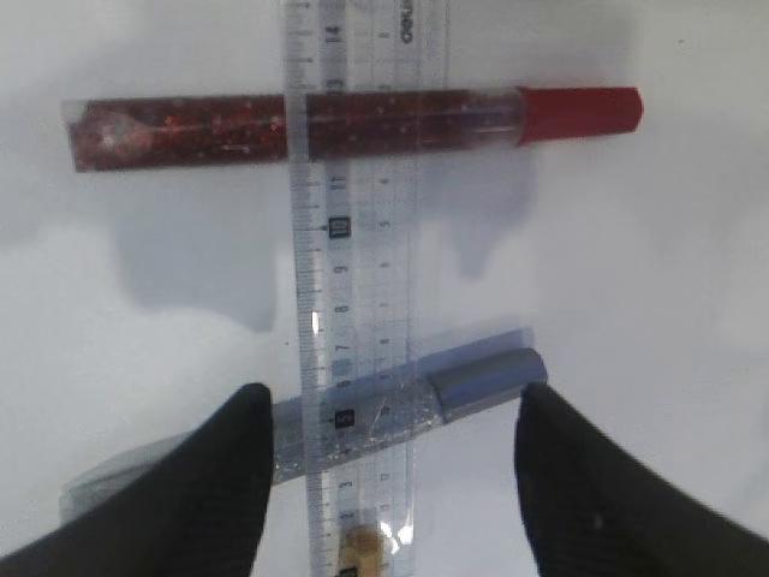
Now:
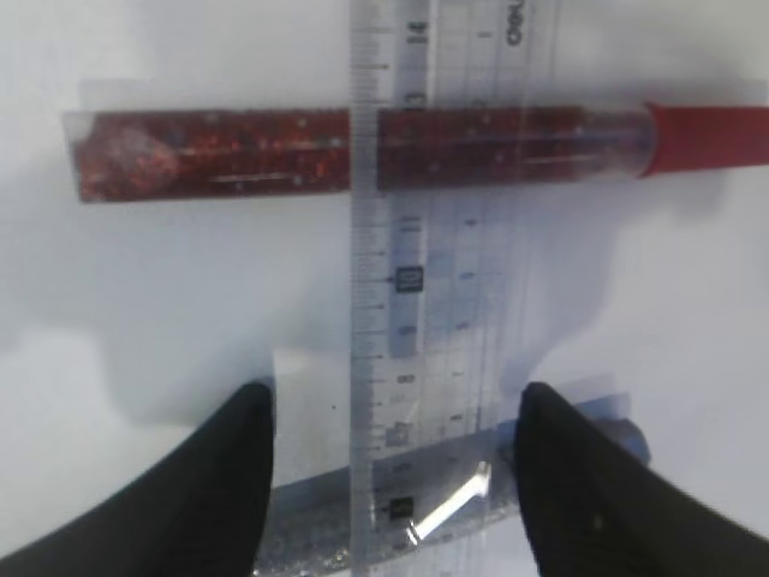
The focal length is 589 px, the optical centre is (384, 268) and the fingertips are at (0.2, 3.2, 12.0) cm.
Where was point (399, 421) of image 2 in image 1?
[338, 344]
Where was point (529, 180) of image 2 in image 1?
[428, 148]
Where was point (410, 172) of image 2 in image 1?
[334, 142]
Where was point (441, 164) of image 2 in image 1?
[358, 135]
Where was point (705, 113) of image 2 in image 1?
[565, 93]
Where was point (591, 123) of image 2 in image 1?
[474, 102]
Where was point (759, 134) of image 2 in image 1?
[609, 108]
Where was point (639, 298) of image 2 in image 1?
[531, 245]
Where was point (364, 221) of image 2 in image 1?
[301, 181]
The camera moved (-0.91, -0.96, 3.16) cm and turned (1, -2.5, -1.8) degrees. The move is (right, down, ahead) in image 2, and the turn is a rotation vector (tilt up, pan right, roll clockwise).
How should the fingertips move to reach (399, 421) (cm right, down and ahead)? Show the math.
In image 1: (338, 344)
Lens distortion: small
Without the rotation = (338, 344) rotated by (-1, 2.5, 1.8) degrees = (361, 353)
Shift in y = 353 - 421 = -68 px
Pixels from centre = 353 - 268 = 85 px
Depth = (focal length * move down - pixels from centre * move ahead) / shift = (589 * (-0.96) - 85 * 3.16) / (-68) = (-565.44 - 268.6) / (-68) = -834.04 / (-68) = 12.3 cm
Right of the camera = (x - centre x) * depth / focal length = (399 - 384) * 12.3 / 589 = 0.3 cm
Down from the camera = (y - centre y) * depth / focal length = (421 - 268) * 12.3 / 589 = 3.2 cm
From the fingertips = (right, down, depth) - fingertips = (0.3, 3.2, 12.3) - (0.2, 3.2, 12.0) = (0.1, 0.0, 0.3) cm
Would closing now pinch that exact spot? yes
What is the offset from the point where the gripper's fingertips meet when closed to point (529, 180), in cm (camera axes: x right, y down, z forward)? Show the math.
In image 1: (428, 148)
Lens distortion: small
Without the rotation = (428, 148) rotated by (-1, 2.5, 1.8) degrees = (457, 160)
Shift in x = 457 - 529 = -72 px
Pixels from centre = 457 - 384 = 73 px
Depth = (focal length * move right - pixels from centre * move ahead) / shift = (589 * (-0.91) - 73 * 3.16) / (-72) = (-535.99 - 230.68) / (-72) = -766.67 / (-72) = 10.6 cm
Right of the camera = (x - centre x) * depth / focal length = (529 - 384) * 10.6 / 589 = 2.6 cm
Down from the camera = (y - centre y) * depth / focal length = (180 - 268) * 10.6 / 589 = -1.6 cm
From the fingertips = (right, down, depth) - fingertips = (2.6, -1.6, 10.6) - (0.2, 3.2, 12.0) = (2.4, -4.8, -1.4) cm
Would closing now pinch that exact spot? no
